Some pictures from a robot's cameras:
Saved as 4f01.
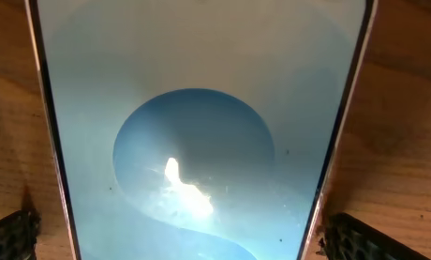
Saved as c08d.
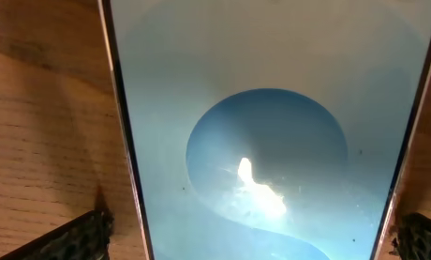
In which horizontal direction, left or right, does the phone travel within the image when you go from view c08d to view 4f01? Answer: Left
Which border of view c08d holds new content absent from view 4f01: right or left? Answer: Left
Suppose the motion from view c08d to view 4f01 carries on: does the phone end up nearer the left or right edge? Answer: Left
